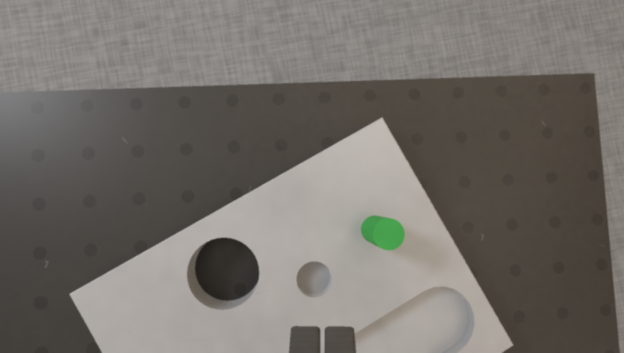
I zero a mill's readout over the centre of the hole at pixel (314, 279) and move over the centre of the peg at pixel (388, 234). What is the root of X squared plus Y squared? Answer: 0.032 m
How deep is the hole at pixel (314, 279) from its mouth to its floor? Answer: 0.006 m
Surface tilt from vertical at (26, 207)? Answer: 90°
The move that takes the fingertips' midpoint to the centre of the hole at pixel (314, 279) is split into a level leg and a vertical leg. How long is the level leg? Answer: 0.006 m
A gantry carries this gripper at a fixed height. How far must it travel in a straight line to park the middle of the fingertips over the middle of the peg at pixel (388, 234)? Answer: 0.037 m
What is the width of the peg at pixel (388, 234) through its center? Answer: 0.011 m
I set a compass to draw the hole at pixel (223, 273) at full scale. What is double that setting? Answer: 0.029 m
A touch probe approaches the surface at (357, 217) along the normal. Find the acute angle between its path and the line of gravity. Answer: 0°
